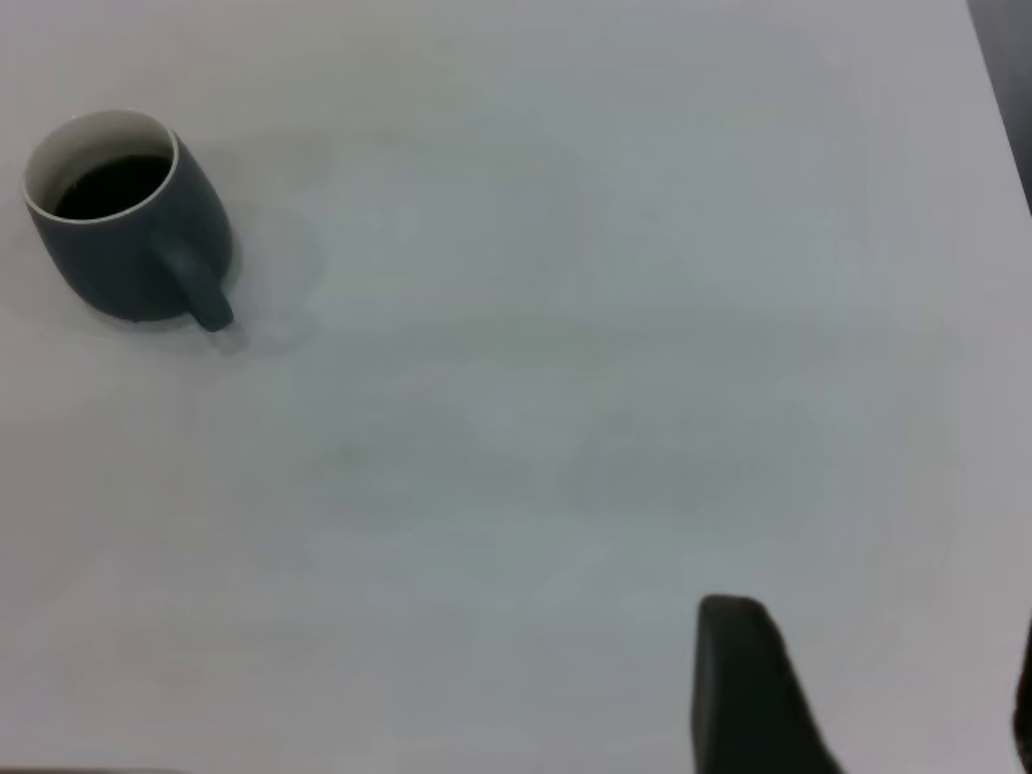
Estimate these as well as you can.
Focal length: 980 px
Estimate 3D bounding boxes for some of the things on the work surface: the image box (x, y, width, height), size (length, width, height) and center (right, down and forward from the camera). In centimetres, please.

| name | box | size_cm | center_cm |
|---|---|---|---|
| dark gray mug | [23, 110, 209, 221] | [11.1, 8.9, 7.9] | [-20.5, -9.0, 54.2] |

